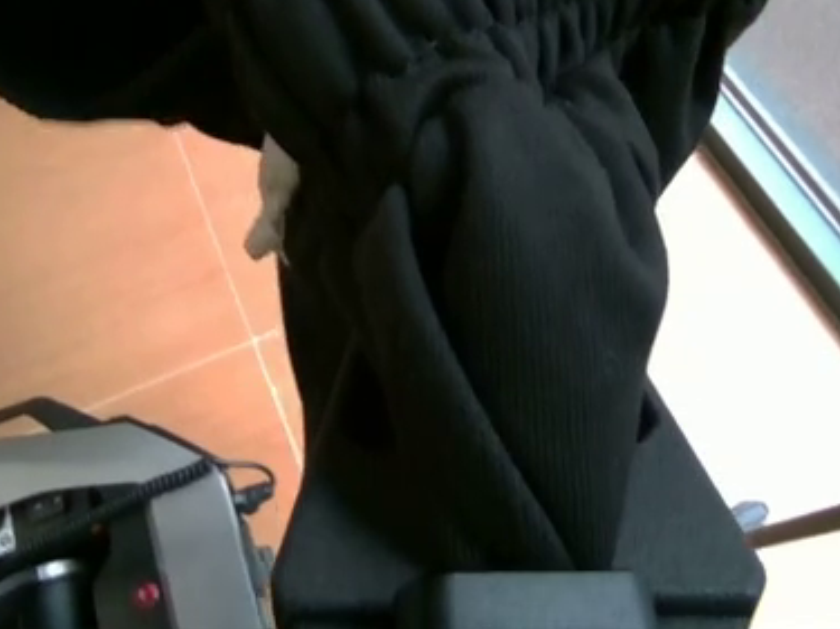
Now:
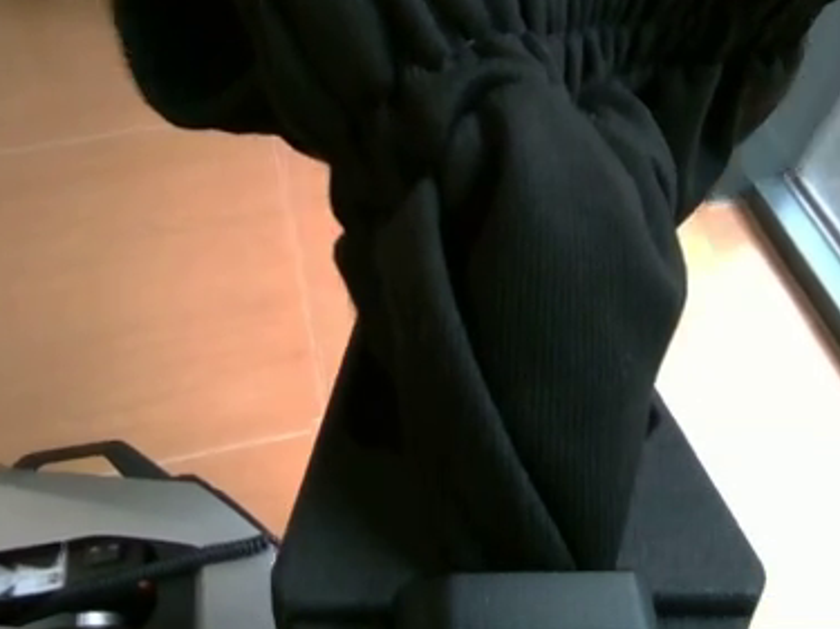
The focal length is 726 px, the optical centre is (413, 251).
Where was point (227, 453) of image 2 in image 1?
[156, 386]
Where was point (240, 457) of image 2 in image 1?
[170, 387]
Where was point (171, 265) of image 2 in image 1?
[57, 207]
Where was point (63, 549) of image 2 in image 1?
[7, 512]
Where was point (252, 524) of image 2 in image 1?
[191, 450]
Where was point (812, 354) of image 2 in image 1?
[704, 186]
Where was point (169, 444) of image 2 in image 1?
[93, 389]
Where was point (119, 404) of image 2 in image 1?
[35, 358]
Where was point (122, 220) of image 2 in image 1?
out of view
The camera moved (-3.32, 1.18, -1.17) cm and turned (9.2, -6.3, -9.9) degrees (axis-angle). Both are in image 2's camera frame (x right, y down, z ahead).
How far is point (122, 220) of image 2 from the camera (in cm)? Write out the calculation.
Same point in image 1: out of view, so can't triangulate
Depth by eye ~ 153.7 cm
